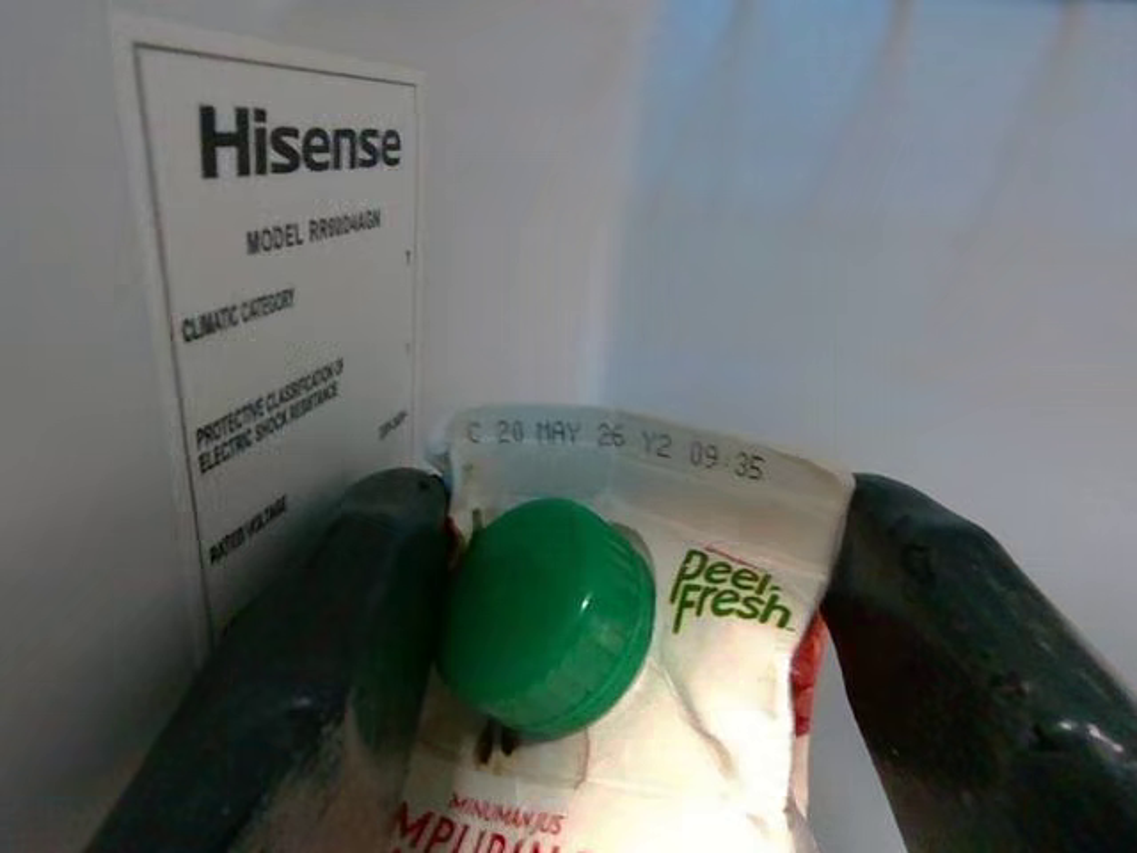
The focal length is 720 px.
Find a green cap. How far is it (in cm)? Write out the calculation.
Pixel: (546, 638)
Opposite edges: (497, 721), (599, 517)
Apparent span = √((599 − 497)² + (721 − 517)²) = 228 px
Real span ≈ 2.5 cm
Distance = focal length × real span / apparent span = 720 × 2.5 / 228 = 7.9 cm
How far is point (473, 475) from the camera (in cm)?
9.2
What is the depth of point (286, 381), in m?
0.087
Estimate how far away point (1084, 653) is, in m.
0.062
